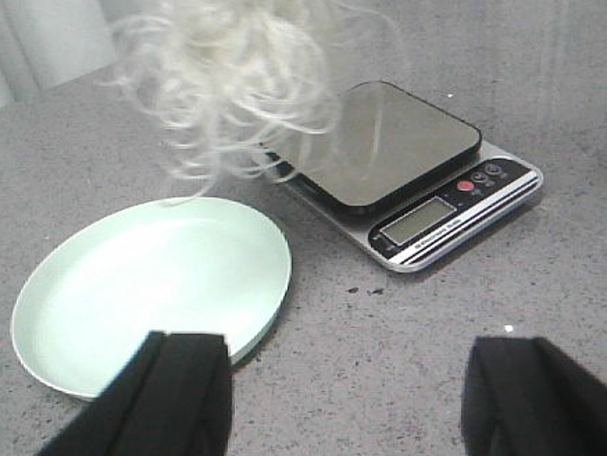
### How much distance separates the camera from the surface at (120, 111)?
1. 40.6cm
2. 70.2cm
2. 70.2cm

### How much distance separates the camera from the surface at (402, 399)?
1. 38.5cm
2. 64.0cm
1. 38.5cm

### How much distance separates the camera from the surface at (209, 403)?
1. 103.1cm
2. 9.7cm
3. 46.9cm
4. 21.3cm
2. 9.7cm

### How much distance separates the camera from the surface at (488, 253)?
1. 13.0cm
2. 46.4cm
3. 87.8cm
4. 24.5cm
2. 46.4cm

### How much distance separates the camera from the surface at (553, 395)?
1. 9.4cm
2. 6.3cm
1. 9.4cm

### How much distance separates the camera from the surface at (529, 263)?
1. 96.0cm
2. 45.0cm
2. 45.0cm

